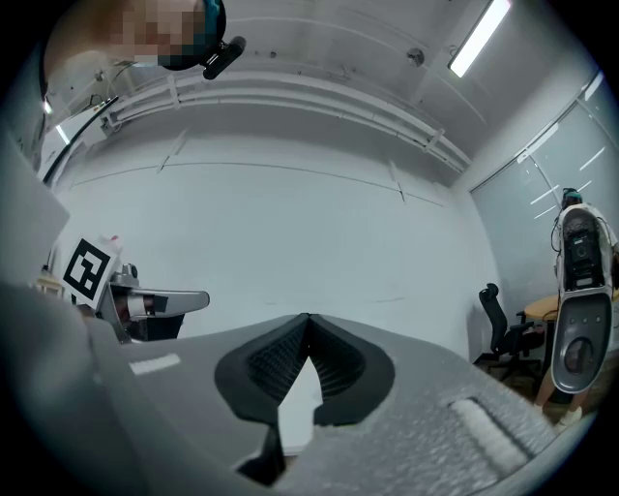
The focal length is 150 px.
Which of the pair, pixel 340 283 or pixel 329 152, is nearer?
pixel 340 283

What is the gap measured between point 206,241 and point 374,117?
1802 mm

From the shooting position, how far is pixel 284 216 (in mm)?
997

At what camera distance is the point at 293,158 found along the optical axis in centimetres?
120.5

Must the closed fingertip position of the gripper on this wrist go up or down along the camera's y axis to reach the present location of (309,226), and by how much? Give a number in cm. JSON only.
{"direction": "up", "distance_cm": 19.0}

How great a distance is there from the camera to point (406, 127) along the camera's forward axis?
1.128m

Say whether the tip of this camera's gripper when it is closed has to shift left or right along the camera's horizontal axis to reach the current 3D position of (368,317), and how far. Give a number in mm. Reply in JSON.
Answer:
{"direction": "right", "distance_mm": 390}

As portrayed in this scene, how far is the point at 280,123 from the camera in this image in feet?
4.564

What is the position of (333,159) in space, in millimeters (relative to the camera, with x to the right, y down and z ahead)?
(232, -854, 1314)

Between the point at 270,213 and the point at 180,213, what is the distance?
0.683 m

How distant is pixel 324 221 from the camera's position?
1044 millimetres

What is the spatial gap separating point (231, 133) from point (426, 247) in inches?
88.98

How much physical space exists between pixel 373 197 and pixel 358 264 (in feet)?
2.201

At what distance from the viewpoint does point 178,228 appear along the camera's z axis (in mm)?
819

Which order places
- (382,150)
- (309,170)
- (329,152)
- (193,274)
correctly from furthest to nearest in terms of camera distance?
(382,150) → (329,152) → (309,170) → (193,274)

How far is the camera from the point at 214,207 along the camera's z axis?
91.6 cm

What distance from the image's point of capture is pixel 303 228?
99.4cm

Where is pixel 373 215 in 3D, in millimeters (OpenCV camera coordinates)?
(537, -254, 1155)

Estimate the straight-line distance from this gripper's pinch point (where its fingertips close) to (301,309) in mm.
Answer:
784

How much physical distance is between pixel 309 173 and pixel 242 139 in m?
0.813

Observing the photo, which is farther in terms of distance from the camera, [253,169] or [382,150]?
[382,150]

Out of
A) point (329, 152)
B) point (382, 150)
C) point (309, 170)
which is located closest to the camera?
point (309, 170)

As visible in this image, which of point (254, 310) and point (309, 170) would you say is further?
point (309, 170)

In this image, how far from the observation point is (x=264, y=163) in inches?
44.20

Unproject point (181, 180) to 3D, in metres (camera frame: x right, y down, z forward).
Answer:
(-1.070, -0.545, 0.929)

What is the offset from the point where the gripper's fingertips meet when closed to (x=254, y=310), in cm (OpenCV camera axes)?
(-30.7, 31.7, 66.4)

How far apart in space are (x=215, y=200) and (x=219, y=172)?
0.278 metres
